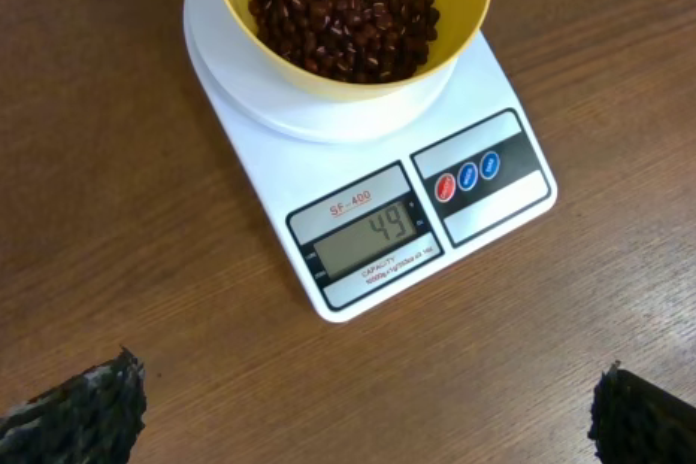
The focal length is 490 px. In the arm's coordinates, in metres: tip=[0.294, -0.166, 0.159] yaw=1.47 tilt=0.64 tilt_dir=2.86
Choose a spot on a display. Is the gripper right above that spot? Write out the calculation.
Display: at (357, 242)
Going straight down, the gripper lands at: (330, 337)
Error right in the picture ≈ 0.011 m
Error up in the picture ≈ 0.048 m
Picture right, in the arm's axes = (cos(yaw), sin(yaw)) = (cos(1.47), sin(1.47)) = (0.101, 0.995)
Picture up, in the arm's axes = (-sin(yaw), cos(yaw)) = (-0.995, 0.101)
Move = error right × picture right + error up × picture up = 0.011 × (0.101, 0.995) + 0.048 × (-0.995, 0.101) = (-0.047, 0.016) m
Target = tip + move = (0.294, -0.166) + (-0.047, 0.016) = (0.247, -0.150) m
Distance to move = √((-0.047)² + 0.016²) = 0.050 m
Lined up (within 0.02 m)? 0.050 ≥ 0.02, so no
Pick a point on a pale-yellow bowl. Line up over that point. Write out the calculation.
Pale-yellow bowl: at (460, 9)
Going straight down, the gripper lands at: (330, 337)
Error right in the picture ≈ 0.054 m
Error up in the picture ≈ 0.155 m
Picture right, in the arm's axes = (cos(yaw), sin(yaw)) = (cos(1.47), sin(1.47)) = (0.101, 0.995)
Picture up, in the arm's axes = (-sin(yaw), cos(yaw)) = (-0.995, 0.101)
Move = error right × picture right + error up × picture up = 0.054 × (0.101, 0.995) + 0.155 × (-0.995, 0.101) = (-0.149, 0.069) m
Target = tip + move = (0.294, -0.166) + (-0.149, 0.069) = (0.145, -0.097) m
Distance to move = √((-0.149)² + 0.069²) = 0.164 m
Already lined up (within 0.02 m)? 0.164 ≥ 0.02, so no
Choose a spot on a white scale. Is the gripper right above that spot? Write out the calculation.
White scale: at (401, 176)
Going straight down, the gripper lands at: (330, 337)
Error right in the picture ≈ 0.034 m
Error up in the picture ≈ 0.084 m
Picture right, in the arm's axes = (cos(yaw), sin(yaw)) = (cos(1.47), sin(1.47)) = (0.101, 0.995)
Picture up, in the arm's axes = (-sin(yaw), cos(yaw)) = (-0.995, 0.101)
Move = error right × picture right + error up × picture up = 0.034 × (0.101, 0.995) + 0.084 × (-0.995, 0.101) = (-0.080, 0.042) m
Target = tip + move = (0.294, -0.166) + (-0.080, 0.042) = (0.214, -0.124) m
Distance to move = √((-0.080)² + 0.042²) = 0.090 m
Lined up (within 0.02 m)? 0.090 ≥ 0.02, so no
